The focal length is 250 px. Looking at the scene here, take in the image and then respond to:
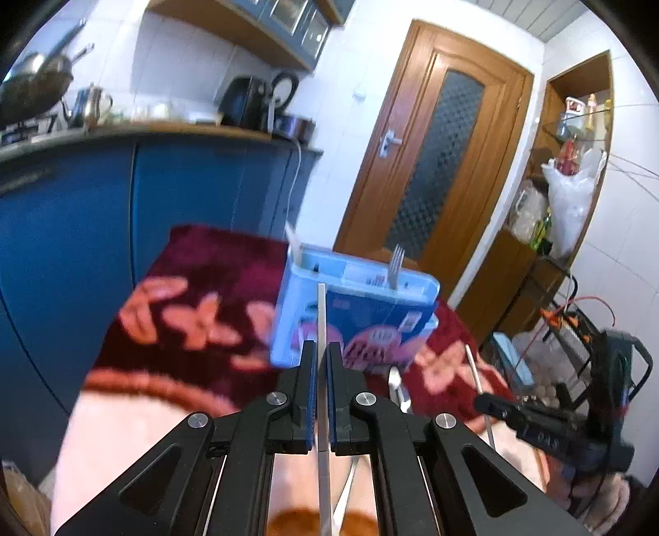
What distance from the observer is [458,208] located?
134.7 cm

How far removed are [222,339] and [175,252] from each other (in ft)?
0.64

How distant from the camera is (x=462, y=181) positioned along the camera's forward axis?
4.175 ft

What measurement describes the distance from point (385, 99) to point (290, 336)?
1.52 m

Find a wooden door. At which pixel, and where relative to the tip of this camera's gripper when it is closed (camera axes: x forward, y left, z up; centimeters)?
(445, 165), offset (113.7, -71.5, 72.3)

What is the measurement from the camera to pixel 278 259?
1.523ft

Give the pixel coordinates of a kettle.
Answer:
(89,106)

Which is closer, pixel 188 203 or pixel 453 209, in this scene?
pixel 188 203

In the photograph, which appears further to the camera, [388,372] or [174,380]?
[388,372]

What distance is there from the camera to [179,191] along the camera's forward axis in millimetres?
592

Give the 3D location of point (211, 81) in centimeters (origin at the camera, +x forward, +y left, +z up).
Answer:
(89.8, 57.0, 102.4)

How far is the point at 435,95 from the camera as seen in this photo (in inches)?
42.83

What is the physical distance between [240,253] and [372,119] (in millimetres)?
1324

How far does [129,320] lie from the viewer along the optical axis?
242 mm

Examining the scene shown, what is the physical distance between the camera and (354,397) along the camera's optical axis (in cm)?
7.8

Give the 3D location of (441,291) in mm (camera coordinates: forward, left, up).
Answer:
(1581, -790, -60)

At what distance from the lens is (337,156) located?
1.44 m

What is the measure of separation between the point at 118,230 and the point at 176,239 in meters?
0.21

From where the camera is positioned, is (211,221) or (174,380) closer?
(174,380)

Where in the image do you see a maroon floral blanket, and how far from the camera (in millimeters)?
[214,264], 385 millimeters
